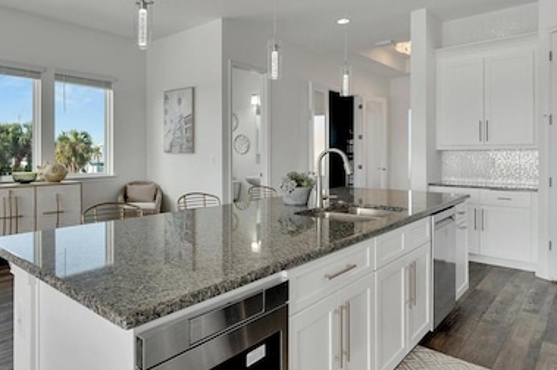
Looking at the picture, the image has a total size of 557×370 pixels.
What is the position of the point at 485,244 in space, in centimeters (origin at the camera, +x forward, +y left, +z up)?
(488, -223, -63)

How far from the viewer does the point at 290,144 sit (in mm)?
5716

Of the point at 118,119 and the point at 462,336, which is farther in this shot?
the point at 118,119

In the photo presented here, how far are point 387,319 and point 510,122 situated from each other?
3.59 meters

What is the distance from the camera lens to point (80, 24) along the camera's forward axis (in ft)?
14.8

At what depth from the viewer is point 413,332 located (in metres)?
2.52

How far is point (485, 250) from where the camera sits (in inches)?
192

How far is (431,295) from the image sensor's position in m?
2.75

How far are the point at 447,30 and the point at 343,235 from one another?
4.57 metres

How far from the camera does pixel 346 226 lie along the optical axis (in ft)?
6.50

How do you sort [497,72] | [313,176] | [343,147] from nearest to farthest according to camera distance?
1. [313,176]
2. [497,72]
3. [343,147]

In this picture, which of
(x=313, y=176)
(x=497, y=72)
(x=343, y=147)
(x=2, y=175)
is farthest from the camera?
(x=343, y=147)

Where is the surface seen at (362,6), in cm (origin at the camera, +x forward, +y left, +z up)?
(456, -92, 205)

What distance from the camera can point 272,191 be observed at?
16.2ft

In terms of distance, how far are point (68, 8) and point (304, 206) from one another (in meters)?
3.58

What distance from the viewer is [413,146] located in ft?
16.8

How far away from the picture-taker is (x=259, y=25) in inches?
199

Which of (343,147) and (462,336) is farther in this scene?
(343,147)

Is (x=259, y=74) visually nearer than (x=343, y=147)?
Yes

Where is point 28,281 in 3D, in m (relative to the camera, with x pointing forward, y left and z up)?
(1.23, 0.85, -0.33)

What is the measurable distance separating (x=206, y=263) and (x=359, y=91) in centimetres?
655

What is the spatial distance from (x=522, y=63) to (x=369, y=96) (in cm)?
309

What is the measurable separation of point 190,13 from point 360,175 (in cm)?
448
